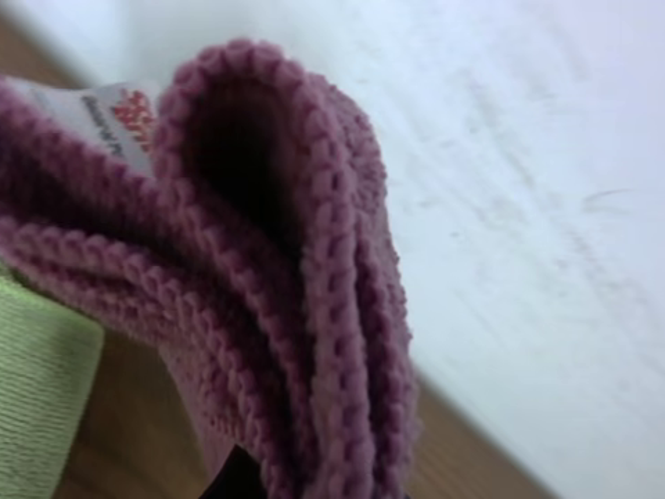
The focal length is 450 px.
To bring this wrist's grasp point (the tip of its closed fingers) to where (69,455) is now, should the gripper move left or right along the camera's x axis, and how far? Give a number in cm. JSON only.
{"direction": "left", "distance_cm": 10.9}

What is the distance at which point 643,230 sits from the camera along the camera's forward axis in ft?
0.790

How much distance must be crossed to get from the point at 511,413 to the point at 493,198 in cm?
23.9

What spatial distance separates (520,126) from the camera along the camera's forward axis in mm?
220

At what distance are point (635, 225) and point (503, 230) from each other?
0.203ft

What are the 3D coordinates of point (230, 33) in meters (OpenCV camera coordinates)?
(-0.053, -0.112, 0.229)

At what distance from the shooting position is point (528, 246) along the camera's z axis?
0.271 metres

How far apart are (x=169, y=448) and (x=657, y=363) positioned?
31.3cm

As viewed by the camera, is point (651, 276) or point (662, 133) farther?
point (651, 276)

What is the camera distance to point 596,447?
0.412 meters

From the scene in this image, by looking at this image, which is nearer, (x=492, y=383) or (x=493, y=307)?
(x=493, y=307)

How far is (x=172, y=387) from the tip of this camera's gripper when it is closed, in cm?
16.1

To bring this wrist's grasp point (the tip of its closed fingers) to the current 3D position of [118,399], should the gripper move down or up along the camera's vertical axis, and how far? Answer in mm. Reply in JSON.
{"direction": "down", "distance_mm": 39}

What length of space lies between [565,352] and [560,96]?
0.200m

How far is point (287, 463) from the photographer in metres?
0.065

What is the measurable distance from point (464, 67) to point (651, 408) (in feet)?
0.995

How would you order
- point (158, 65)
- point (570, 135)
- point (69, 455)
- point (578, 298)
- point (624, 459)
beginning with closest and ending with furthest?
point (69, 455), point (570, 135), point (158, 65), point (578, 298), point (624, 459)

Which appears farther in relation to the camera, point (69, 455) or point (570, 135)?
point (570, 135)

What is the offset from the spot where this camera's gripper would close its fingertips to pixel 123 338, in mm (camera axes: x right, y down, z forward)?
(-95, 11, 121)

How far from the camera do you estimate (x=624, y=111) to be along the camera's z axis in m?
0.201

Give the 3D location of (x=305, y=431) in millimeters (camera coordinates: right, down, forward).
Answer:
(-4, 28, 69)

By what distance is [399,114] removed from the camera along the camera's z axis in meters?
0.235

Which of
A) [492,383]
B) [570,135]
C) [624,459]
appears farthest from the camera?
[624,459]

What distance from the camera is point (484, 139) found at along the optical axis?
23.1cm

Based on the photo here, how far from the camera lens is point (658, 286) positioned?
10.43 inches

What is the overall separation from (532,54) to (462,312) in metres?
0.188

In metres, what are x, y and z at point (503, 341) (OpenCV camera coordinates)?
(0.125, 0.068, 0.342)
